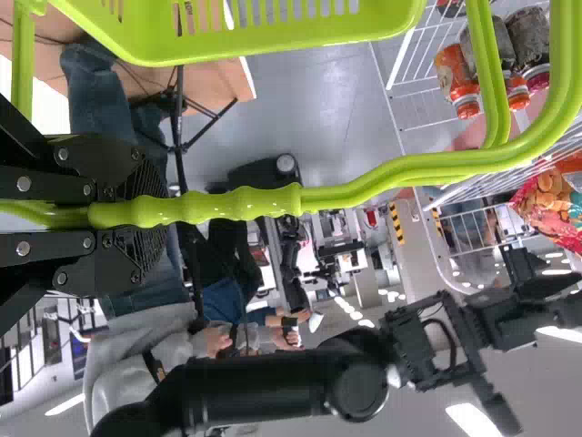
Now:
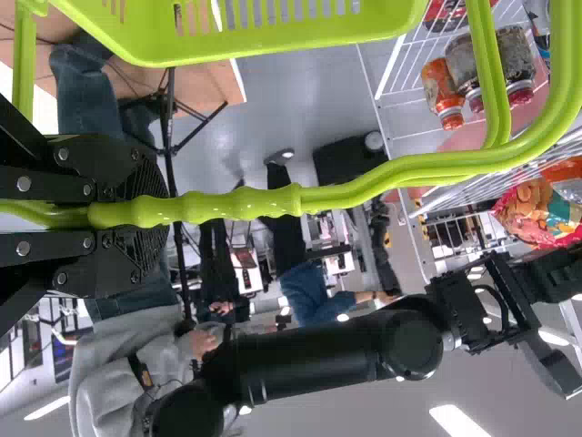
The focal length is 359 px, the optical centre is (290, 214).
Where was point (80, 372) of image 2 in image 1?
[95, 369]
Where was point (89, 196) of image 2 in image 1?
on the gripper
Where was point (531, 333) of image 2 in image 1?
moved
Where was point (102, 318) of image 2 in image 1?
[116, 315]
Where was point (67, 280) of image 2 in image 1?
on the gripper
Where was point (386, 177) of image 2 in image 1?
moved
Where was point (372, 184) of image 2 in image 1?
moved
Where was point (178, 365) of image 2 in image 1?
hidden
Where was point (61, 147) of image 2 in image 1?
on the gripper
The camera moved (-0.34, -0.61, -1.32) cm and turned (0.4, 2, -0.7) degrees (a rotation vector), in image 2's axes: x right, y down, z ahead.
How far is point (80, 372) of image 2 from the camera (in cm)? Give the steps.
Same point in image 1: (95, 369)
Lens distortion: small
Corrected for the turn = (95, 369) rotated by (-0.4, -2, 0.7) degrees = (76, 373)
Disparity in x = 76 − 80 = -4 px, too small to triangulate
Estimated depth ≈ 103.0 cm
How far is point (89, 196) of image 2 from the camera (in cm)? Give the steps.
Same point in image 1: it moves with the camera, so can't triangulate
Estimated depth ≈ 14.2 cm
